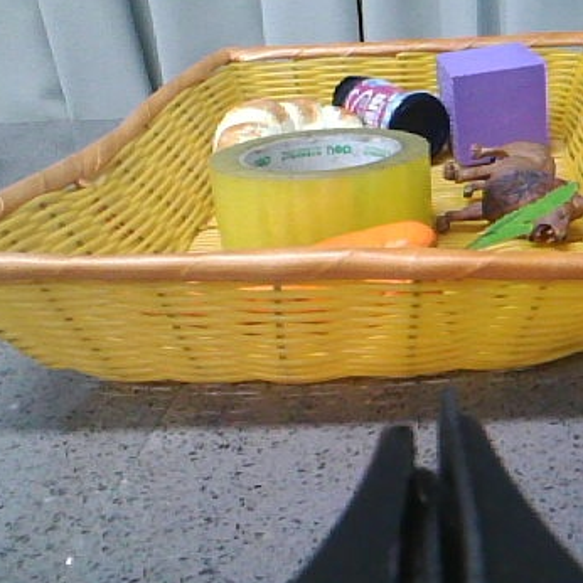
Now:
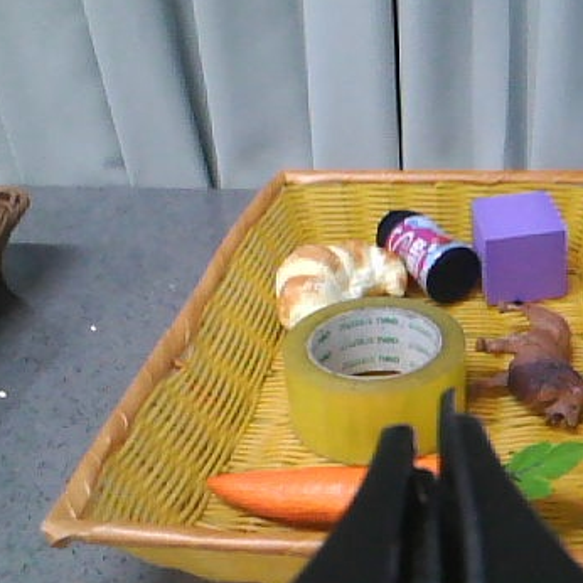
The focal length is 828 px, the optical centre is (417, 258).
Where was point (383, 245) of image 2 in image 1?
[338, 106]
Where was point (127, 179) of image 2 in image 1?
[66, 111]
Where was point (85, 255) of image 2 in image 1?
[8, 166]
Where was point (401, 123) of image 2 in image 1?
[363, 32]
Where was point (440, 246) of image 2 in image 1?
[401, 94]
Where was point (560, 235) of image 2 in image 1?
[538, 71]
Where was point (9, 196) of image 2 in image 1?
out of view
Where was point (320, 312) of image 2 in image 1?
[259, 139]
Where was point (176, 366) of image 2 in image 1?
[79, 185]
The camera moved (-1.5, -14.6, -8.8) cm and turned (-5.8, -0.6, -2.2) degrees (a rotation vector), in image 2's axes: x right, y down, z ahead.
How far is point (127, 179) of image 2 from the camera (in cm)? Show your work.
Same point in image 1: (66, 111)
Lens distortion: small
Without the rotation = (66, 111) rotated by (5.8, 0.6, 2.2) degrees = (75, 10)
Shift in y = 10 - 179 = -169 px
Pixels from centre = 10 - 258 = -248 px
Depth = (focal length * move down - pixels from centre * move ahead) / shift = (828 * (-14.6) - (-248) * (-8.8)) / (-169) = (-12088.8 - 2182.4) / (-169) = -14271.2 / (-169) = 84.4 cm
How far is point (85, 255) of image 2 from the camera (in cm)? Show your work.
Same point in image 1: (8, 166)
Lens distortion: small
Without the rotation = (8, 166) rotated by (5.8, 0.6, 2.2) degrees = (17, 65)
Shift in y = 65 - 255 = -190 px
Pixels from centre = 65 - 258 = -193 px
Depth = (focal length * move down - pixels from centre * move ahead) / shift = (828 * (-14.6) - (-193) * (-8.8)) / (-190) = (-12088.8 - 1698.4) / (-190) = -13787.2 / (-190) = 72.6 cm
